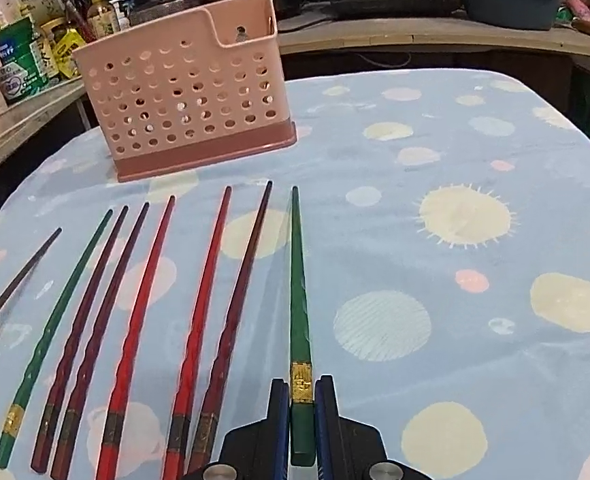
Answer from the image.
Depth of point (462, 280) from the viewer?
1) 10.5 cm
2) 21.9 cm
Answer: 2)
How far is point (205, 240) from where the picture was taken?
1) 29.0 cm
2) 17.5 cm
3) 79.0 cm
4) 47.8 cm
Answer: 1)
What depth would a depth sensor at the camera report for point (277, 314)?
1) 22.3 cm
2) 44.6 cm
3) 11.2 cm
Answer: 1)
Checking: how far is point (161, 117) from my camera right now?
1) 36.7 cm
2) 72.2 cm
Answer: 1)
